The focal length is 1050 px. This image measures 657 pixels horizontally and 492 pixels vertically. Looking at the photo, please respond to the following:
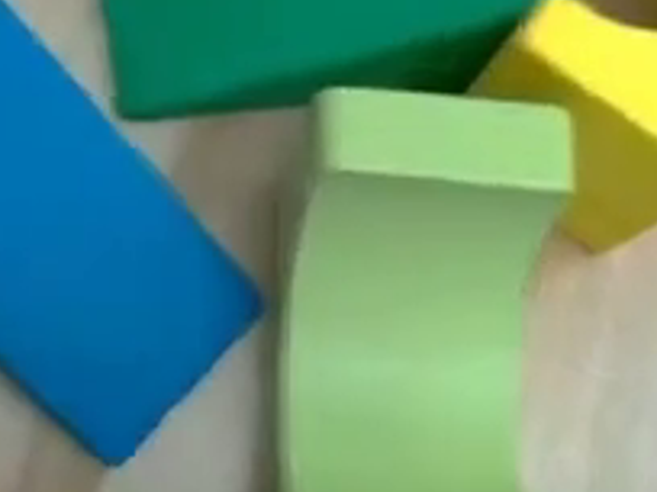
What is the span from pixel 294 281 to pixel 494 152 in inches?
1.07

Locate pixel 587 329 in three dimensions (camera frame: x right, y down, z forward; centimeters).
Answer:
(3.6, 1.2, 14.8)

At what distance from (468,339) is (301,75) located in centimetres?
4.0

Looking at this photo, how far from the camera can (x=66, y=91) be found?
0.404 ft

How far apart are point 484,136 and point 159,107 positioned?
44mm

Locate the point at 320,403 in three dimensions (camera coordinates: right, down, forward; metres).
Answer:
(-0.001, 0.019, 0.125)

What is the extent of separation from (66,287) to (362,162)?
38 mm

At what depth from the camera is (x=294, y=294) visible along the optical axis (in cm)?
12.6

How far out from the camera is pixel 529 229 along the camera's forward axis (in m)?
0.127

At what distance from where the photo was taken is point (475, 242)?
0.126 metres

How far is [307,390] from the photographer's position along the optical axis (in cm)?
12.5

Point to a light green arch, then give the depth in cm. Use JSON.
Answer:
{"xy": [423, 368], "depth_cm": 12.8}

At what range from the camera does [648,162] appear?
129 millimetres

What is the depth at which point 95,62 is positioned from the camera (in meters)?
0.142

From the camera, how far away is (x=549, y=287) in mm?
148
